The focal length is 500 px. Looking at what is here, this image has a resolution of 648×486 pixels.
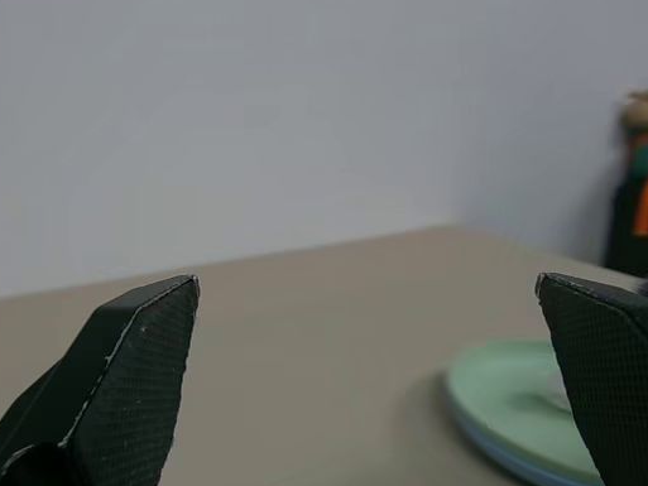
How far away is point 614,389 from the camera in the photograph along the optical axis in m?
0.076

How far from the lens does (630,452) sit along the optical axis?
0.072 meters

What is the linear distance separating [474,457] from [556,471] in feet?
0.178

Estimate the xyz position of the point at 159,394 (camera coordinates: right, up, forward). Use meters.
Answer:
(-0.027, -0.025, 0.081)

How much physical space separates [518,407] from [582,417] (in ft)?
1.062

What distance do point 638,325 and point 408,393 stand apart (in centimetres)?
35.4

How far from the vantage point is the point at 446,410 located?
38.4cm

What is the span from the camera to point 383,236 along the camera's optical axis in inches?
34.50

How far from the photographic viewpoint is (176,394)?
0.091 meters

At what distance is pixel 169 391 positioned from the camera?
0.283 ft

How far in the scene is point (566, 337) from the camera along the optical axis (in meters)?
0.092

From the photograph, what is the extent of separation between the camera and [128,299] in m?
0.083

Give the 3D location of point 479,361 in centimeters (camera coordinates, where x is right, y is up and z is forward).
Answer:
(13.1, -10.1, 42.0)

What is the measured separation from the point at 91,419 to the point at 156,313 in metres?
0.024

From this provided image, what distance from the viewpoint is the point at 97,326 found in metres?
0.073

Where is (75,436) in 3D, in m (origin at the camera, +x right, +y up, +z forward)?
(-0.029, -0.022, 0.057)

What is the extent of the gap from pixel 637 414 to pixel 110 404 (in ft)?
0.240
